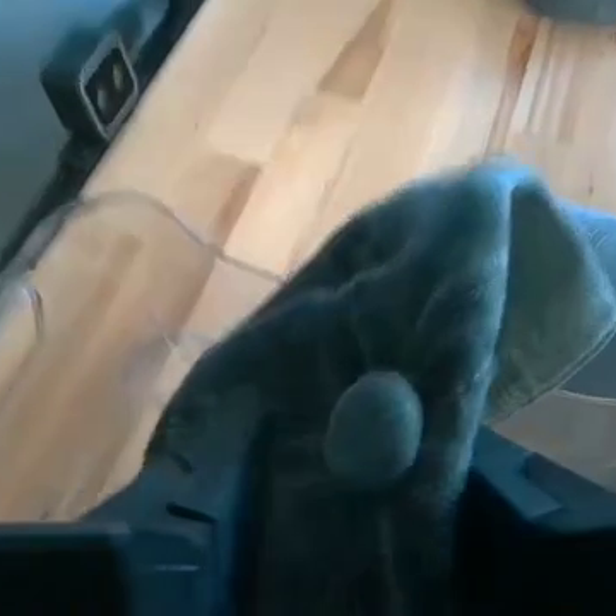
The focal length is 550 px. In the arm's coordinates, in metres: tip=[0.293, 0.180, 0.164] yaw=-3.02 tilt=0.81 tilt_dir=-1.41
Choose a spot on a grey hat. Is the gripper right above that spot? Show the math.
Grey hat: at (396, 394)
Where the gripper would land: (334, 401)
Gap right in the picture ≈ 0.007 m
Gap up in the picture ≈ -0.008 m
Picture right, in the arm's axes = (cos(yaw), sin(yaw)) = (cos(-3.02), sin(-3.02)) = (-0.993, -0.121)
Picture up, in the arm's axes = (-sin(yaw), cos(yaw)) = (0.121, -0.993)
Move = gap right × picture right + gap up × picture up = 0.007 × (-0.993, -0.121) + (-0.008) × (0.121, -0.993) = (-0.008, 0.007) m
Target = tip + move = (0.293, 0.180) + (-0.008, 0.007) = (0.285, 0.187) m
Distance to move = √((-0.008)² + 0.007²) = 0.011 m
Lined up (within 0.02 m)? 0.011 < 0.02, so yes
